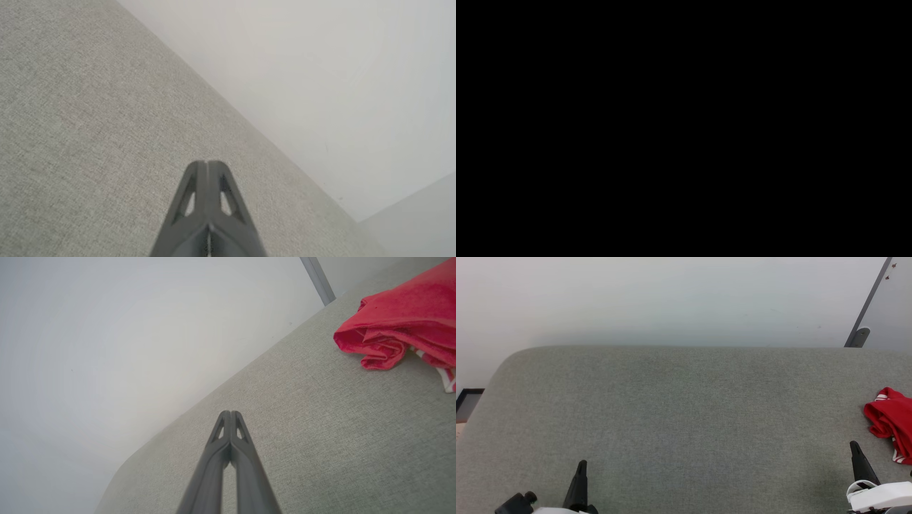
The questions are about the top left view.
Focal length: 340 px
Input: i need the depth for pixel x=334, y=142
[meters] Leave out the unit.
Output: 0.73
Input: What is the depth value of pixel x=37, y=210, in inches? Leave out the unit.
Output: 7
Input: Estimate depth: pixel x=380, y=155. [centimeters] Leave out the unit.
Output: 75
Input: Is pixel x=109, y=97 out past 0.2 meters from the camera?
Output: yes
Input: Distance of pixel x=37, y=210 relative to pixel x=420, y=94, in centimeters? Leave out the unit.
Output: 69
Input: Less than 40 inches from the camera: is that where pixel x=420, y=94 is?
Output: yes
